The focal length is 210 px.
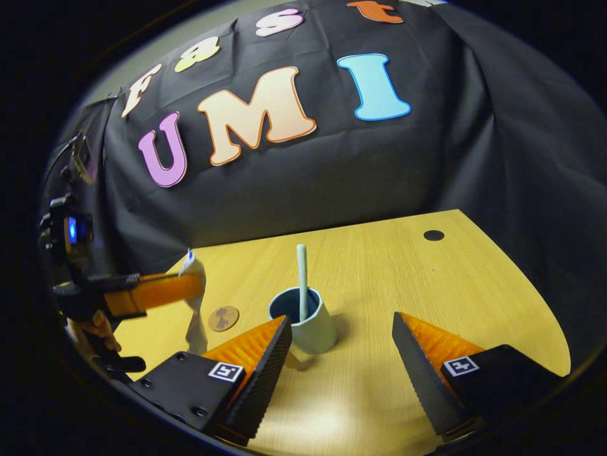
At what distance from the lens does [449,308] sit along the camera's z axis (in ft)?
0.787

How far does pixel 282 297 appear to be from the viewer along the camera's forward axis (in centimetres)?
28.0

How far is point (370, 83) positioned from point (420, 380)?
679mm

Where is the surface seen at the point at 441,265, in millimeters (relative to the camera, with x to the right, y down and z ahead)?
(279, 87, 340)

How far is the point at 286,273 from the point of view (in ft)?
1.602

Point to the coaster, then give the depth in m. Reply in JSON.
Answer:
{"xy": [224, 318], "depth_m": 0.380}

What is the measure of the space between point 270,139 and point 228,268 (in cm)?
45.9

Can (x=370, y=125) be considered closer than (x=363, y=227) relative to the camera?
Yes

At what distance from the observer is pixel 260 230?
2.369 feet

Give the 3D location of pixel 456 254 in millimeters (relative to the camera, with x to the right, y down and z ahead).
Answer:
(330, 65, 350)

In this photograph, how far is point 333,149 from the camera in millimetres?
541

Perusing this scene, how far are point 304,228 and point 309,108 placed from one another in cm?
43.4

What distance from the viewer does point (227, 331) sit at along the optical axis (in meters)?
0.344

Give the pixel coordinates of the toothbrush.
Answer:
(301, 278)

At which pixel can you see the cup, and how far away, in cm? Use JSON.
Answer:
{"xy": [308, 323], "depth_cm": 21.4}

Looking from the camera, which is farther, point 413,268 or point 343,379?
point 413,268

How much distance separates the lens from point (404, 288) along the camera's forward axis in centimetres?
32.3

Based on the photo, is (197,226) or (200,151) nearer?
(200,151)

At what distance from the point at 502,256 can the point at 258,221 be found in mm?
725

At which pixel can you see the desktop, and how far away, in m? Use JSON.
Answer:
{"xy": [378, 278], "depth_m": 0.374}

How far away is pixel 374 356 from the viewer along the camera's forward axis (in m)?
0.219
